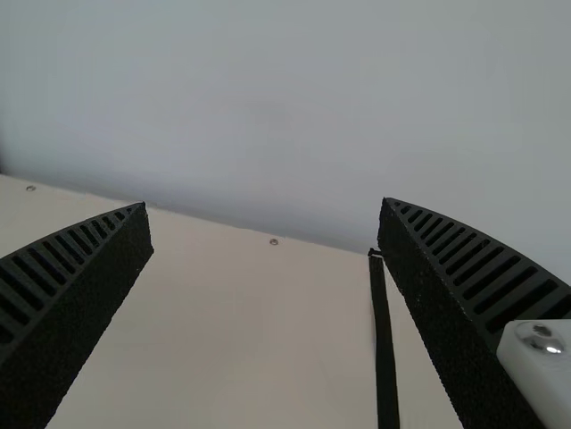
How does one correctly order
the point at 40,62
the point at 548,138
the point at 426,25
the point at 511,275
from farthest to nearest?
the point at 40,62 > the point at 548,138 > the point at 426,25 > the point at 511,275

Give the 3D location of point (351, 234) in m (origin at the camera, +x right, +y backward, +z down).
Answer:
(0.119, -0.637, 0.037)

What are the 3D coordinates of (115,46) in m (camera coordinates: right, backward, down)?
(-0.258, -0.525, -0.252)

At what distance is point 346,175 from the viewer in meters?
0.580

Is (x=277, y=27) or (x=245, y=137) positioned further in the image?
(x=245, y=137)

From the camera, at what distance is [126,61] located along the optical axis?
1.752 feet

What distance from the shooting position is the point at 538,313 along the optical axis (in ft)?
0.219

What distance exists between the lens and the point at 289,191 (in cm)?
61.1

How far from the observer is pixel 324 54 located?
0.490 meters

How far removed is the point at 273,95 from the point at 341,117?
10.8 cm

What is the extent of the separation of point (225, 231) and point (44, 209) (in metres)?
0.302

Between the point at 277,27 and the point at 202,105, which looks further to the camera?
the point at 202,105

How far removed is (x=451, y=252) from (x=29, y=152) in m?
0.782

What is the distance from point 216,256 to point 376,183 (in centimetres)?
28.4

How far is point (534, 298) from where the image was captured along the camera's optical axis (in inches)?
2.78

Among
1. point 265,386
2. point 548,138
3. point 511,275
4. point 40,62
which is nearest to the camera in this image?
point 511,275

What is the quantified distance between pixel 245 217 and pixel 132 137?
0.793 feet

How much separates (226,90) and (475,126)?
0.375 metres

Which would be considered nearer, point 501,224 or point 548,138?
point 548,138

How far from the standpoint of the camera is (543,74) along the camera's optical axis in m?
0.462

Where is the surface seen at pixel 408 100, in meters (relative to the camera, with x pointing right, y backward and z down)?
(0.176, -0.505, -0.164)

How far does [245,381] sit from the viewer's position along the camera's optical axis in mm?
393

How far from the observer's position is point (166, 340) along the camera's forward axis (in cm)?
41.9
